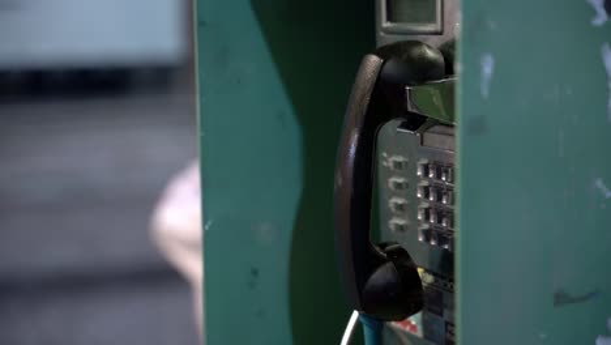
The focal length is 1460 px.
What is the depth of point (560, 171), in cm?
99.0
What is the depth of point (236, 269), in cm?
125.3
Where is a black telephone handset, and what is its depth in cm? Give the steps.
Pixel: (353, 182)
Edges: (368, 312), (387, 46)
Size in pixels = √((387 − 368)² + (312 − 46)²) = 267 px
Physical size ≈ 21.0 cm
Distance = focal length × physical size / size in pixels = 1460 × 21.0 / 267 = 114.8 cm
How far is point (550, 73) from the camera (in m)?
0.977
